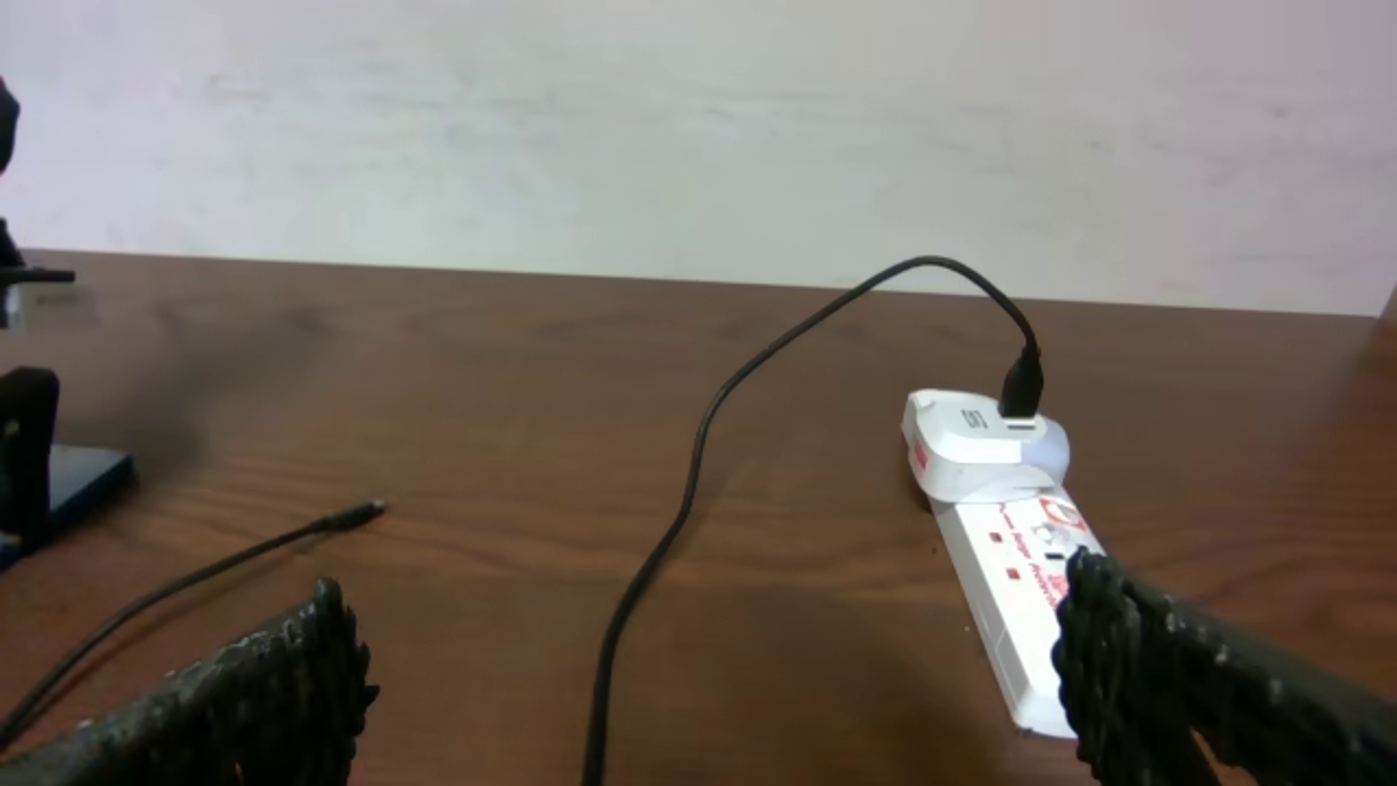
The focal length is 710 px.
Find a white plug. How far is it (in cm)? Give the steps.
Pixel: (987, 459)
Endpoints: (909, 446), (1068, 446)
Span in pixels = 1068 − 909 = 159 px
Physical span ≈ 7.1 cm
Distance = focal length × physical span / span in pixels = 710 × 7.1 / 159 = 31.7 cm
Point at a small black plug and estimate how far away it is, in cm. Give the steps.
Pixel: (1020, 394)
Endpoints: (1021, 352), (1021, 418)
Span in pixels = 418 − 352 = 66 px
Physical span ≈ 3.1 cm
Distance = focal length × physical span / span in pixels = 710 × 3.1 / 66 = 33.3 cm
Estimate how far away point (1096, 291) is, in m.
0.606
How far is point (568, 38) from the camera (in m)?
0.528
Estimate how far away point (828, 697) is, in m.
0.273
